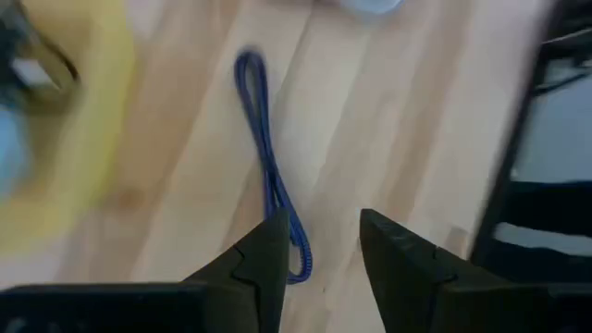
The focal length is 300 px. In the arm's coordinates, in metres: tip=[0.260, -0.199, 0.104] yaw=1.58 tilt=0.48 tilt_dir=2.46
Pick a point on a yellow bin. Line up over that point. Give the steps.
Yellow bin: pixel (75, 135)
Where the gripper would land: (268, 200)
Error right in the picture ≈ -0.116 m
Error up in the picture ≈ 0.042 m
Picture right, in the arm's axes = (cos(yaw), sin(yaw)) = (cos(1.58), sin(1.58)) = (-0.009, 1.000)
Picture up, in the arm's axes = (-sin(yaw), cos(yaw)) = (-1.000, -0.009)
Move = error right × picture right + error up × picture up = -0.116 × (-0.009, 1.000) + 0.042 × (-1.000, -0.009) = (-0.041, -0.116) m
Target = tip + move = (0.260, -0.199) + (-0.041, -0.116) = (0.219, -0.315) m
Length of the move = √((-0.041)² + (-0.116)²) = 0.123 m
Lined up before moving (within 0.02 m)? 0.123 ≥ 0.02, so no
